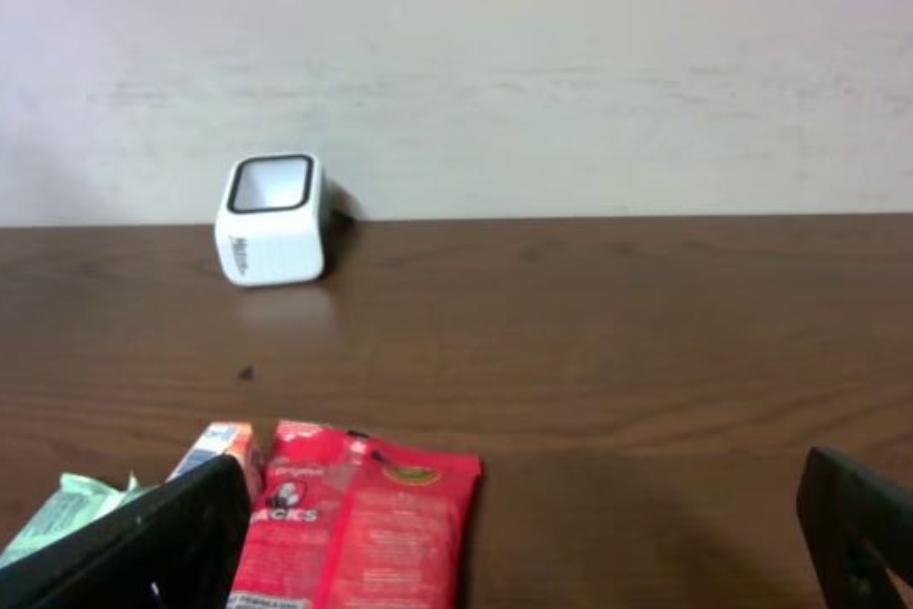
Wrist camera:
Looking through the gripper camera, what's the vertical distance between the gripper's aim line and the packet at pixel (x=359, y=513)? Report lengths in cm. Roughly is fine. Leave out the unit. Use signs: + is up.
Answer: -11
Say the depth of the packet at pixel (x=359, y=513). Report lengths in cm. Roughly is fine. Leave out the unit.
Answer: 24
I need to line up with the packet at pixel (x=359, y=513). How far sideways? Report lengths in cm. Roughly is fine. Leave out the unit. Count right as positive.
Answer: -7
